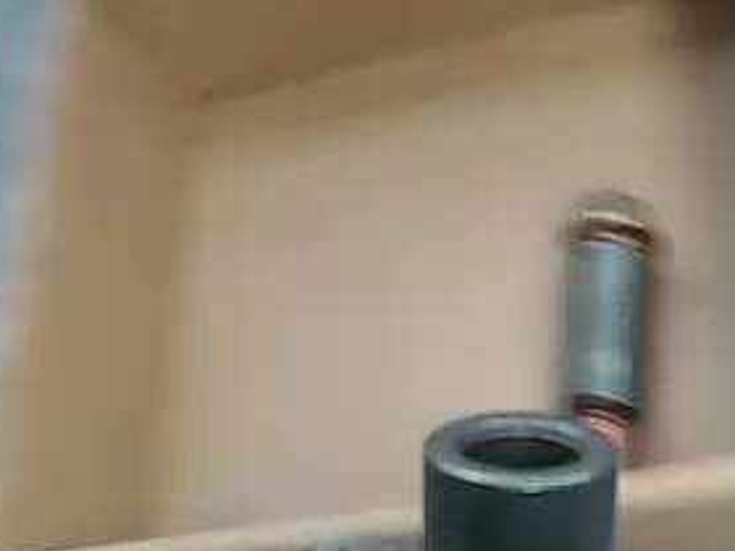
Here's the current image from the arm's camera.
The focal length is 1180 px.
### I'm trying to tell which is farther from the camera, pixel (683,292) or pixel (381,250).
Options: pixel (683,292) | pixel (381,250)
pixel (381,250)

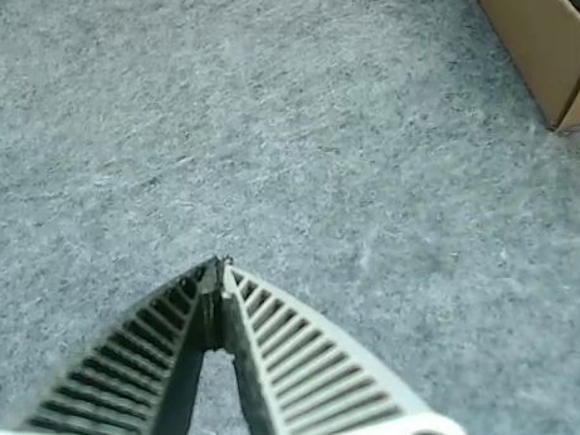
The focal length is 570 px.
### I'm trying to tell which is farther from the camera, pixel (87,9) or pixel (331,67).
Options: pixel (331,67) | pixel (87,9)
pixel (87,9)

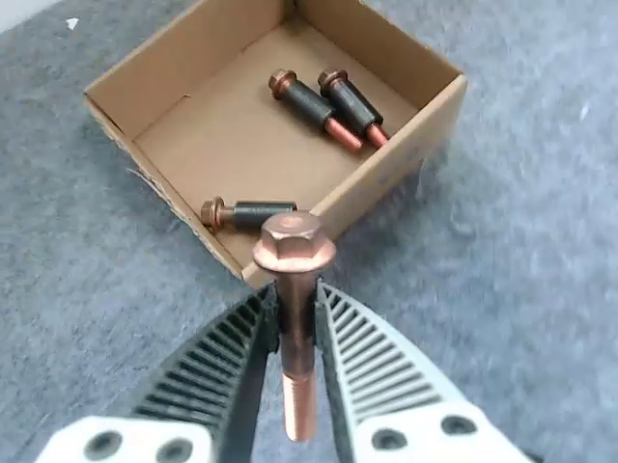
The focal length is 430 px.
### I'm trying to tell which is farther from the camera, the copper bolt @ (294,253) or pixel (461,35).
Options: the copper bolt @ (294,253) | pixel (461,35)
pixel (461,35)

